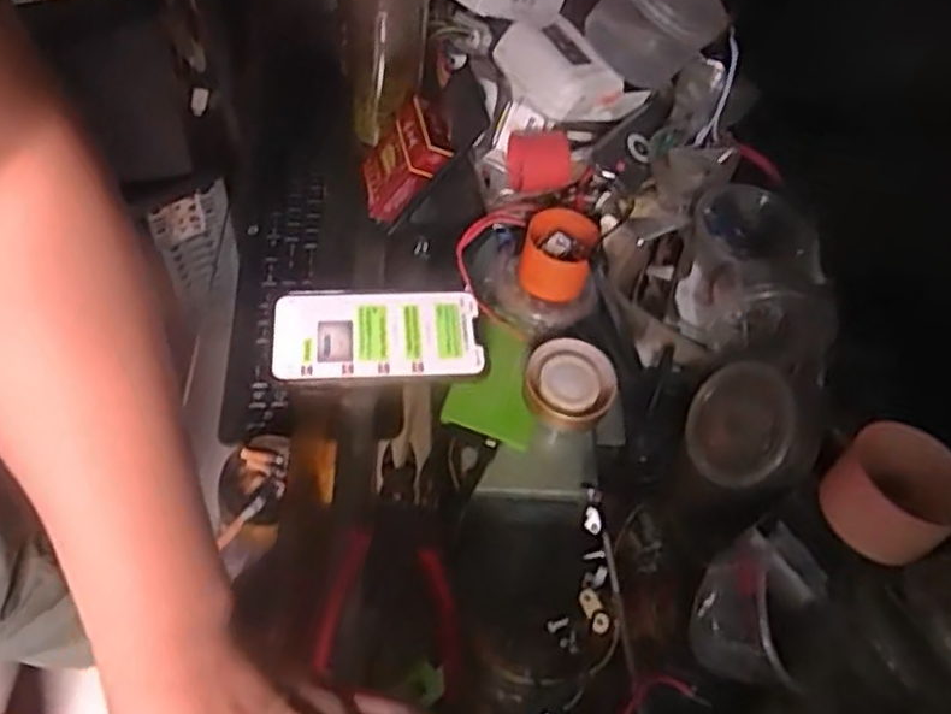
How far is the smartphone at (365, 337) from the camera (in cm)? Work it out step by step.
Edge pixels: (271, 340), (478, 336)
Actual span across the line of sight ≈ 15.3 cm
Span in pixels = √((478 - 271)² + (340 - 336)²) = 207 px
Focal length ≈ 810 px
Depth = focal length · actual span / span in pixels = 810 · 15.3 / 207 = 59.9 cm
